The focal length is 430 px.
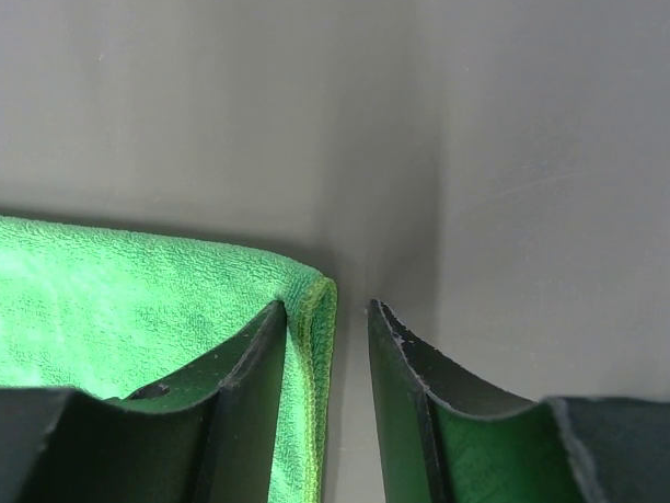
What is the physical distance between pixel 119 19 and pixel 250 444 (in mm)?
140

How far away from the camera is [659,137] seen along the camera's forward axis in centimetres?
11.8

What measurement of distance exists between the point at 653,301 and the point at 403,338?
8.5cm

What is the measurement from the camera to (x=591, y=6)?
11.4 centimetres

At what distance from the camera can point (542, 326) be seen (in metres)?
0.140

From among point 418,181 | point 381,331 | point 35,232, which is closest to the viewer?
point 381,331

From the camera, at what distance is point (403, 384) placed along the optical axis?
80 mm

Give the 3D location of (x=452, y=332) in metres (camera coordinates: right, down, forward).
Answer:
(0.040, 0.028, 0.147)

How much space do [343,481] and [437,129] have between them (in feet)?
0.462

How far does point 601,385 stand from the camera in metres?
0.141

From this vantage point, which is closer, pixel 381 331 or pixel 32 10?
pixel 381 331

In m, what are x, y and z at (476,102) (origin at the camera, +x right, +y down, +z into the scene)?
(0.042, -0.044, 0.126)

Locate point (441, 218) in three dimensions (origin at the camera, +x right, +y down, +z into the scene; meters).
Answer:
(0.034, -0.011, 0.137)

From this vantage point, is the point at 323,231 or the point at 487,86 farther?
the point at 323,231

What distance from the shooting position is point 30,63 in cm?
15.3

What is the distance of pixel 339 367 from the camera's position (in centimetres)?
15.9

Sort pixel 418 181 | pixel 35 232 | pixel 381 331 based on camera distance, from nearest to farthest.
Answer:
1. pixel 381 331
2. pixel 418 181
3. pixel 35 232

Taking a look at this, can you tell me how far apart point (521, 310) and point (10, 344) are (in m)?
0.207

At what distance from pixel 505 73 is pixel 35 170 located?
6.74 inches

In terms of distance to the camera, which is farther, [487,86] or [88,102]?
[88,102]

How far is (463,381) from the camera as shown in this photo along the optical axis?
81 mm

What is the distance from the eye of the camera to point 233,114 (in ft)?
0.467
